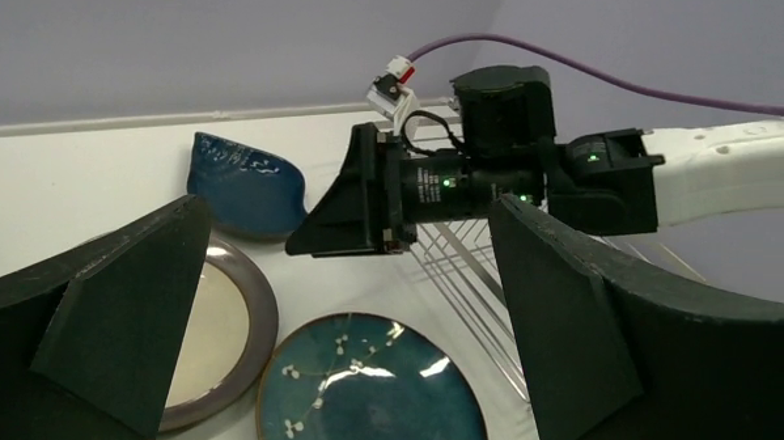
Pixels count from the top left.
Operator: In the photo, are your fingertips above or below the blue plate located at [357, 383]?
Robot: above
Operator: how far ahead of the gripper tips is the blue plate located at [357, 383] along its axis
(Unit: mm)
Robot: 50 mm
